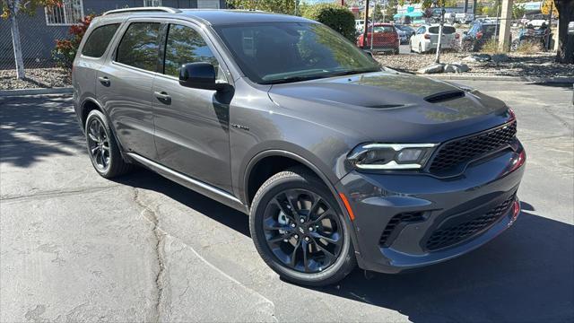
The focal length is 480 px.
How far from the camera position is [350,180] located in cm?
280

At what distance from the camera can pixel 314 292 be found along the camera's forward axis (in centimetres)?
327

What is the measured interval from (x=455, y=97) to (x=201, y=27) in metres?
2.08

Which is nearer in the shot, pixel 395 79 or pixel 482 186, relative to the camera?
pixel 482 186

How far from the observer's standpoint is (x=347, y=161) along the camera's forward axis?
282 cm

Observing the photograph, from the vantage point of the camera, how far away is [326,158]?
2889mm

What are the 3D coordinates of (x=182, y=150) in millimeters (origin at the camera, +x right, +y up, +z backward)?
(-887, 95, -4078)

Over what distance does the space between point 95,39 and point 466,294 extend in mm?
4668

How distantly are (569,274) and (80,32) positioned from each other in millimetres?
13054

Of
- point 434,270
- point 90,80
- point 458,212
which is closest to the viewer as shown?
point 458,212

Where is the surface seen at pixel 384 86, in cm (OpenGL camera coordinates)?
(70, 54, -347)

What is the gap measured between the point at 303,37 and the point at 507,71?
13.0m

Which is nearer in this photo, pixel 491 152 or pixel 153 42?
pixel 491 152

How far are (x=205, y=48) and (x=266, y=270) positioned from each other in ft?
5.95

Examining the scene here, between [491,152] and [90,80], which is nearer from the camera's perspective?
[491,152]

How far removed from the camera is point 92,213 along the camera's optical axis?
462 centimetres

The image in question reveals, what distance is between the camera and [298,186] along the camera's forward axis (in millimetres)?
3137

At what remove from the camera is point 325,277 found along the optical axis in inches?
125

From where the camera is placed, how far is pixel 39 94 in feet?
39.9

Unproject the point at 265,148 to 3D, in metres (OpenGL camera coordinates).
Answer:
(-0.14, 0.09, -3.25)

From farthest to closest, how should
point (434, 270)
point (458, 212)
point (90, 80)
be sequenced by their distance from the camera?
point (90, 80)
point (434, 270)
point (458, 212)

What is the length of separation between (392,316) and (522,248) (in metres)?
1.48

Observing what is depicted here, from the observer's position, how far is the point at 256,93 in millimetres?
3398
